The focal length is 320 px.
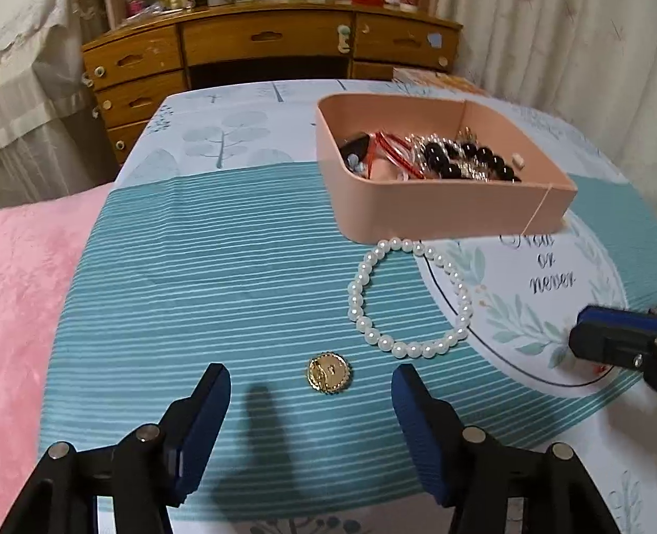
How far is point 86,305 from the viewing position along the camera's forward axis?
0.153 meters

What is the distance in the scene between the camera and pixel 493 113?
248 mm

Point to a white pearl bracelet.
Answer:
(408, 297)

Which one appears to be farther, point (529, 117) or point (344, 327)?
point (529, 117)

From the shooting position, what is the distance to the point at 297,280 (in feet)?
0.567

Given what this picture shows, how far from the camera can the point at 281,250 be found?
0.608ft

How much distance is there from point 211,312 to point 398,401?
103 mm

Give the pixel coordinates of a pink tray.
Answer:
(445, 211)

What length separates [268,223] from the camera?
0.654 feet

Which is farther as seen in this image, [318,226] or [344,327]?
[318,226]

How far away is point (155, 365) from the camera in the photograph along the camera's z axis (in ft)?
0.447

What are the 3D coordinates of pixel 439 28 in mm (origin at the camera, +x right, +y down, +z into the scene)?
(352, -736, 746)

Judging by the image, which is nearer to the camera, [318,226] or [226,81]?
[318,226]

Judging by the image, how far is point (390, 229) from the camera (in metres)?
0.184

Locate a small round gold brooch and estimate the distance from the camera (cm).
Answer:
(329, 374), 13.7 cm

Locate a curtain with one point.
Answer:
(597,38)

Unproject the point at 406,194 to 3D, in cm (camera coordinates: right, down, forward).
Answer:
(4.1, -3.9, 16.5)

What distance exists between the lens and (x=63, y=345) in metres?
0.135

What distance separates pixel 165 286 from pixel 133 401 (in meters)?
0.067

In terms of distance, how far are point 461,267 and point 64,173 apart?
122.5cm

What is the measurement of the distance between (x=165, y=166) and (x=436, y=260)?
22.5 cm
